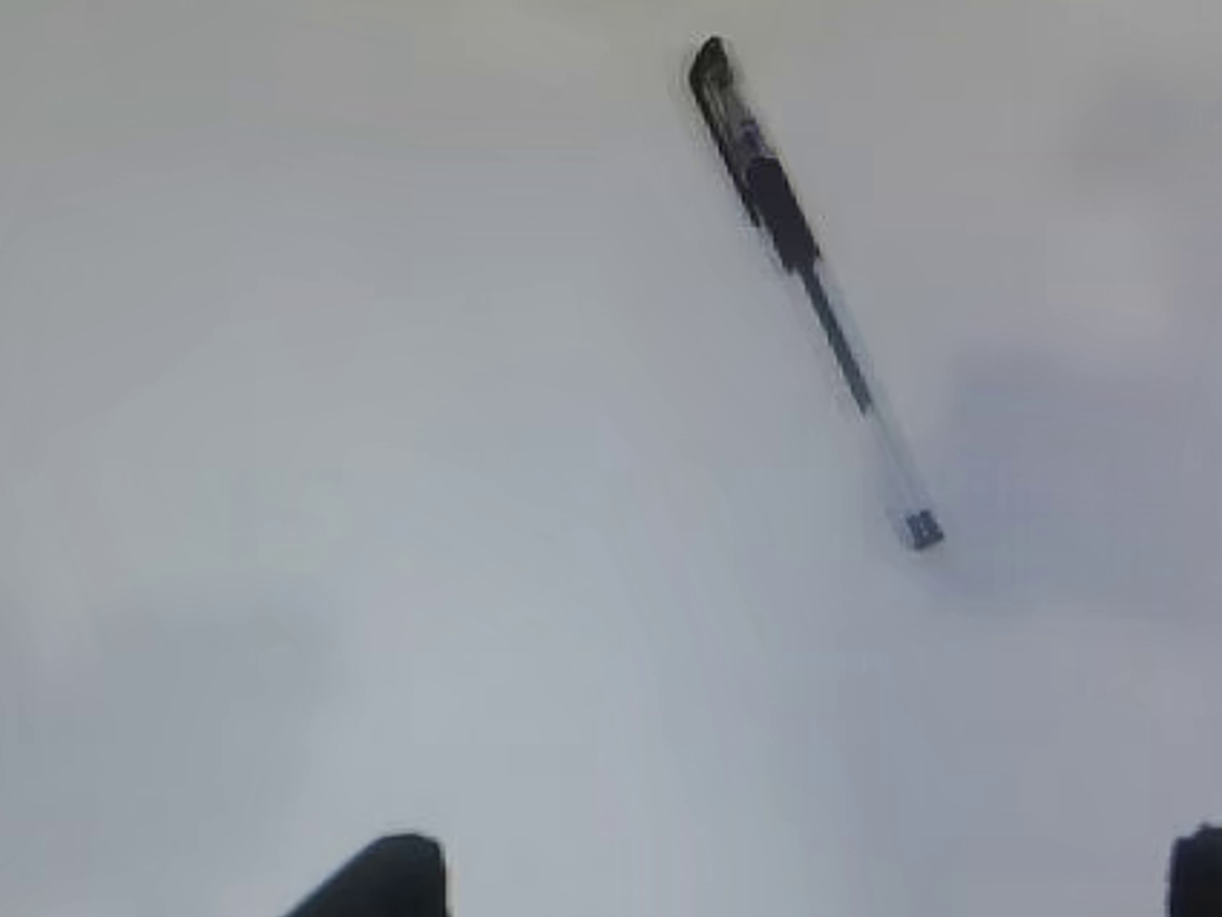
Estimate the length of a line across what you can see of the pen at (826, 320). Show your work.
True size ≈ 14.9 cm
Endpoints: (699, 51), (933, 544)
Apparent size = √((933 − 699)² + (544 − 51)²) = 546 px
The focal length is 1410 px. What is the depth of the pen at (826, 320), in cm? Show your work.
Depth = focal length × true size / apparent size = 1410 × 14.9 / 546 = 38.5 cm
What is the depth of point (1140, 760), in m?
0.361
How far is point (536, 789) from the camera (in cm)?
35.2
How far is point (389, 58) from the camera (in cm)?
38.6
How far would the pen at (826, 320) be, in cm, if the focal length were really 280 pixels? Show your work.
Depth = focal length × true size / apparent size = 280 × 14.9 / 546 = 7.6 cm
